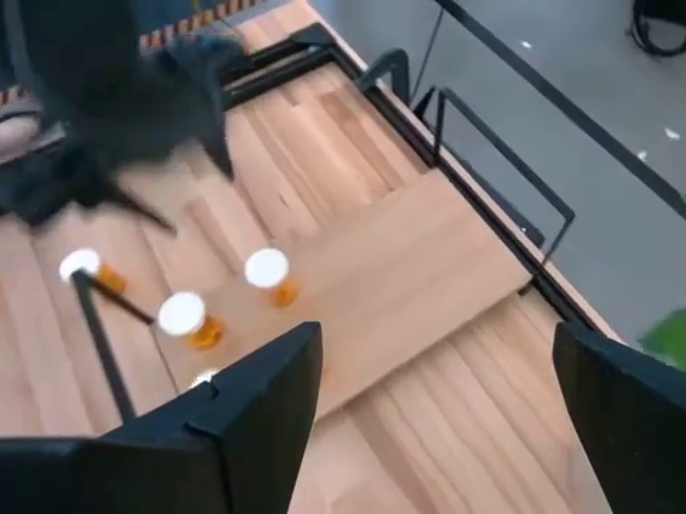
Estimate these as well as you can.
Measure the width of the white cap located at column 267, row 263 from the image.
4.5 centimeters

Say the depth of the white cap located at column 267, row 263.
48.8 centimeters

